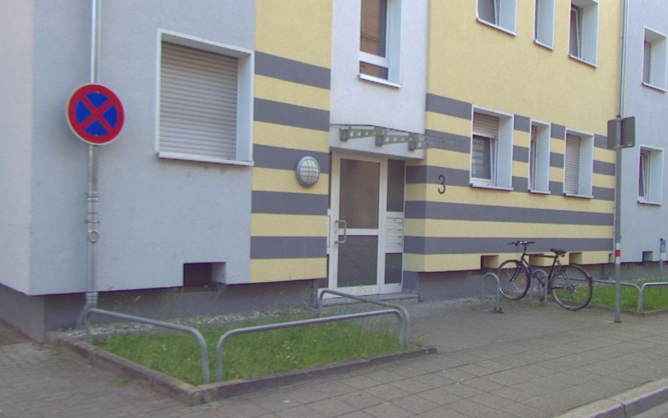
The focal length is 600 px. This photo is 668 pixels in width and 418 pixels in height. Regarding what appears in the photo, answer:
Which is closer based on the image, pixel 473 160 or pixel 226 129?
pixel 226 129

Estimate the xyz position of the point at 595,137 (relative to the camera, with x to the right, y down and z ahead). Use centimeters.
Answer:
(572, -149, 1349)

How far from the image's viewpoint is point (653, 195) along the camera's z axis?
15894 mm

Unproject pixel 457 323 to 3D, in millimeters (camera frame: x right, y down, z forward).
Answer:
(1602, 1437, 7824)

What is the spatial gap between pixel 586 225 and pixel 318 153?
7.71 meters

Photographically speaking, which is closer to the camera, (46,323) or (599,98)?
(46,323)

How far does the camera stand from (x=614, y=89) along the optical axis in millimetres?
13963

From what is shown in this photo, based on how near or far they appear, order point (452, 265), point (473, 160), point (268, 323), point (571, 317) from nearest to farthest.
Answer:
point (268, 323) < point (571, 317) < point (452, 265) < point (473, 160)

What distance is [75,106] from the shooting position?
589 centimetres

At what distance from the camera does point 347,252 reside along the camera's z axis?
9163mm

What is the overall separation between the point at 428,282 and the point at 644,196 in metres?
7.87

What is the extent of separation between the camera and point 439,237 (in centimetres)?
992

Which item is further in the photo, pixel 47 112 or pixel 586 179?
pixel 586 179

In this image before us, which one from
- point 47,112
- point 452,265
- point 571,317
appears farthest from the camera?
point 452,265

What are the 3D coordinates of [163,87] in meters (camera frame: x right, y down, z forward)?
(-1.99, -1.36, 7.02)

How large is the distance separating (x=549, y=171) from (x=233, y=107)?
7.29 m

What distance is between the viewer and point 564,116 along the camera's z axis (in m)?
12.6

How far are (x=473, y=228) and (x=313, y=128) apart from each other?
12.7ft

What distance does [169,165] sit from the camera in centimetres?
676

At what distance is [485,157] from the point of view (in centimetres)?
1176

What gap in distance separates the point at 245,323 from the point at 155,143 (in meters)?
2.15

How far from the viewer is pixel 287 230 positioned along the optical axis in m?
7.87

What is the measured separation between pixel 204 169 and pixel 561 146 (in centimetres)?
826
